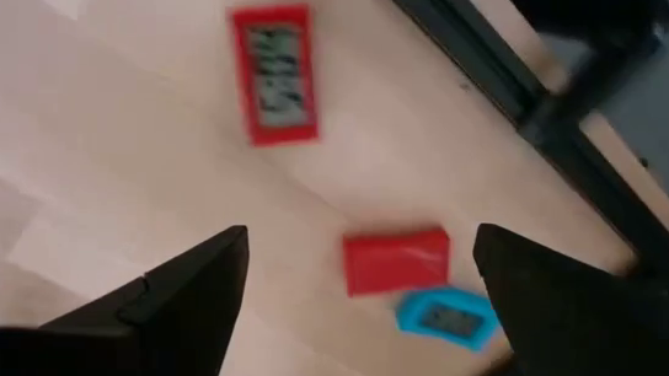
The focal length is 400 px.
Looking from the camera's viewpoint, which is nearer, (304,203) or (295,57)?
(295,57)

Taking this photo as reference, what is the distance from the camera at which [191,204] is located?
8.42 inches

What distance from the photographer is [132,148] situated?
196 mm

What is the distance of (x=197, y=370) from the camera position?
0.251 ft

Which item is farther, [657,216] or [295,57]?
[657,216]

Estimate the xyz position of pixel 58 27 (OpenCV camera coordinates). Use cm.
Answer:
(-12.0, -7.0, 16.8)

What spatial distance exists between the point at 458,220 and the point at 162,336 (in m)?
0.198

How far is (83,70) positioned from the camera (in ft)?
0.582

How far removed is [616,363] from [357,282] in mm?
175

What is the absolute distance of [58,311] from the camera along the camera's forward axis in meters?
0.240

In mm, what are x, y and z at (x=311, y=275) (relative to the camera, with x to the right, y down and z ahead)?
(-14, 53, 244)

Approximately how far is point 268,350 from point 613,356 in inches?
9.41

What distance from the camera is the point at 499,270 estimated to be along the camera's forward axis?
0.314 ft

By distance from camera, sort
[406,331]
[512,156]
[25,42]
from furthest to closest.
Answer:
[406,331]
[512,156]
[25,42]

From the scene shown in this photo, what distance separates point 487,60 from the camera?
0.596ft

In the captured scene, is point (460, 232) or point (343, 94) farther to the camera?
point (460, 232)

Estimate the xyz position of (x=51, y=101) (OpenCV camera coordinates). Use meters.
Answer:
(-0.132, -0.040, 0.183)

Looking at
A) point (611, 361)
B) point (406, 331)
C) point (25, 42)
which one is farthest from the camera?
point (406, 331)

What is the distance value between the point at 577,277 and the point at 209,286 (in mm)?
70

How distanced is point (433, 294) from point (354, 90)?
136mm

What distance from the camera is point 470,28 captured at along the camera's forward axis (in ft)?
0.567

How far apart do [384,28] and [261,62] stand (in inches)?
2.28

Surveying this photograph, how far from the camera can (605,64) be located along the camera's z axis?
0.561ft
